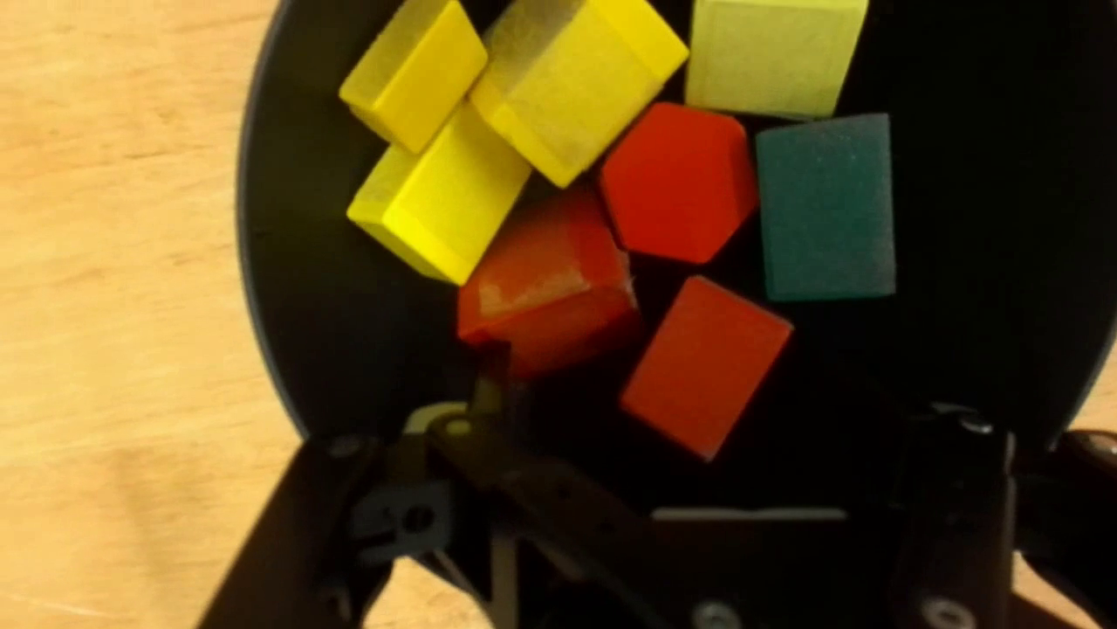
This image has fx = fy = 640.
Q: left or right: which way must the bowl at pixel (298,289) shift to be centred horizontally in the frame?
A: right
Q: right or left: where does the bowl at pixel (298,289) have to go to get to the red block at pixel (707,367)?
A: right
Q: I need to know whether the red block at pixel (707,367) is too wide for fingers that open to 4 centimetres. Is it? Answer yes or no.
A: no
